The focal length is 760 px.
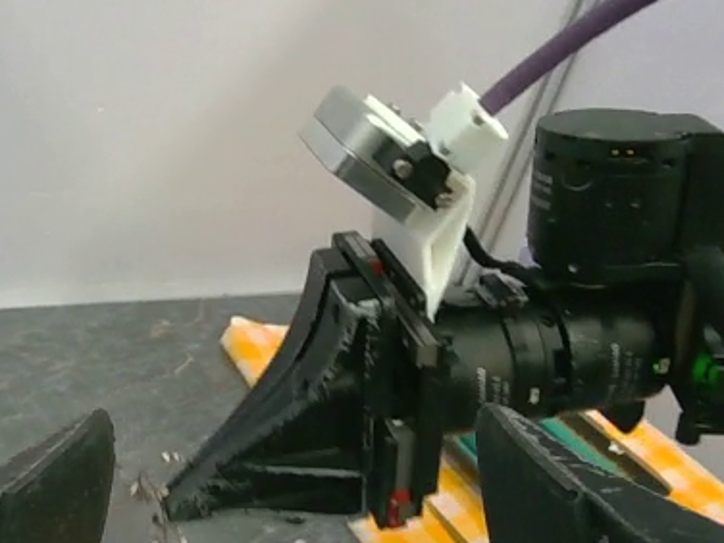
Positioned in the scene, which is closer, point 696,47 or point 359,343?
point 359,343

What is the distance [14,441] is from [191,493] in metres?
0.34

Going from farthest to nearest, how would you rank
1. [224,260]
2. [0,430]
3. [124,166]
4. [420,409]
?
[224,260] → [124,166] → [0,430] → [420,409]

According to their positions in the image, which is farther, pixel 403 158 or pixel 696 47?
pixel 696 47

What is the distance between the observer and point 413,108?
0.93 metres

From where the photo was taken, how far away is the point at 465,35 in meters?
0.92

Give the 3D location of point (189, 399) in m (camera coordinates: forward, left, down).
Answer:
(0.672, 0.157, 0.117)

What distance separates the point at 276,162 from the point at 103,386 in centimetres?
32.8

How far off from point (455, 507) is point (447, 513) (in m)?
0.01

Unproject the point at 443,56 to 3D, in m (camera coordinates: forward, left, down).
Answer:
(0.918, -0.094, -0.250)

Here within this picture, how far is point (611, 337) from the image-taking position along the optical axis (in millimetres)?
298

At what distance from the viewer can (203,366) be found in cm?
72.5

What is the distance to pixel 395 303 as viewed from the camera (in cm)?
26.3

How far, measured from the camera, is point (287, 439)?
0.928 ft

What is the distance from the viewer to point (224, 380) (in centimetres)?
71.7

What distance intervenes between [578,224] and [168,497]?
0.19m

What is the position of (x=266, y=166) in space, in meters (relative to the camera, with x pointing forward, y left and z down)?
(0.848, 0.107, -0.116)

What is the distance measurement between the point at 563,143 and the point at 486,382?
9.0 centimetres

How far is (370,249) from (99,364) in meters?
0.46

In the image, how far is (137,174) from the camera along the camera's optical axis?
76.0 cm

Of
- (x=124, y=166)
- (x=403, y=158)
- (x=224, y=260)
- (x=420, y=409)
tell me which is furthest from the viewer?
(x=224, y=260)

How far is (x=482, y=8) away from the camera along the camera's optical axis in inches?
35.97

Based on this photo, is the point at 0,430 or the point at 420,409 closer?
the point at 420,409
